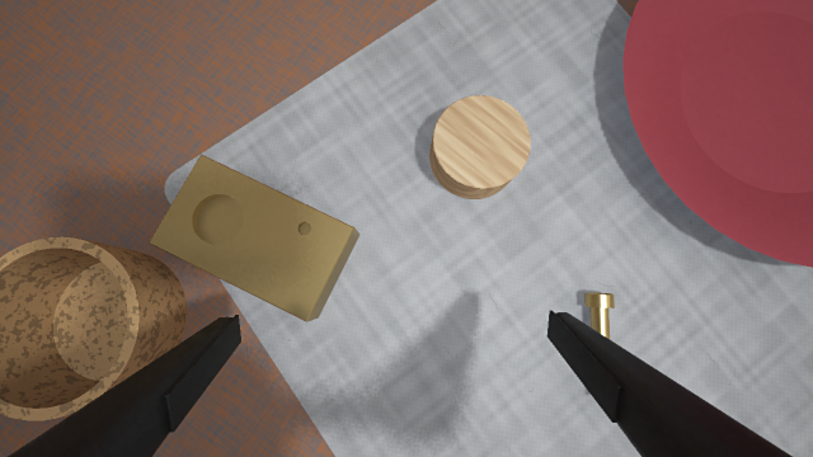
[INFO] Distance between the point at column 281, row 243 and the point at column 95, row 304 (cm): 9.6
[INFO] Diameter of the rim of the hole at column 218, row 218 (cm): 2.2
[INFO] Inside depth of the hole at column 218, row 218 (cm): 0.4
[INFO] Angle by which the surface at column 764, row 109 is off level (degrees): 0
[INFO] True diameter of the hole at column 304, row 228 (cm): 0.6
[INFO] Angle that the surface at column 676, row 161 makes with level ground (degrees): 23
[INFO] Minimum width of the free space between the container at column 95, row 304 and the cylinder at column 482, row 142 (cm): 13.1
